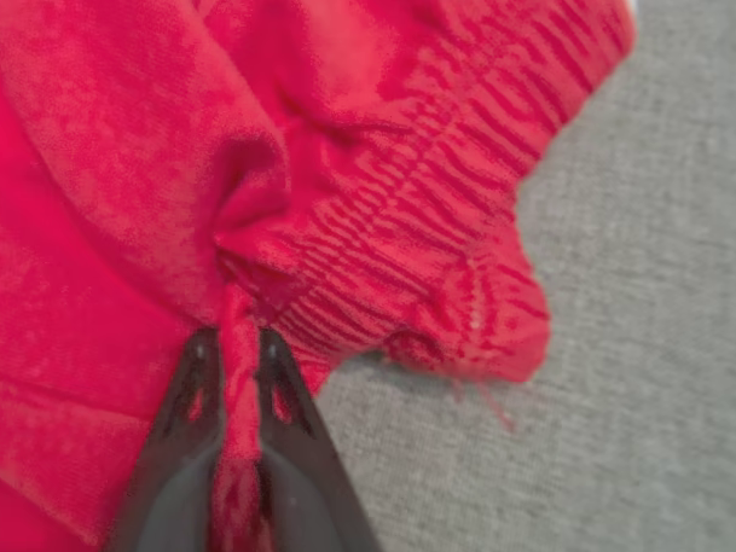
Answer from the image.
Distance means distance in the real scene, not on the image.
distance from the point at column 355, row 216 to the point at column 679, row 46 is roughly 9 cm
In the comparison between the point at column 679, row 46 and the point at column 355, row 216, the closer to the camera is the point at column 355, row 216.
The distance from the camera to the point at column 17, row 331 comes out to 8 cm.
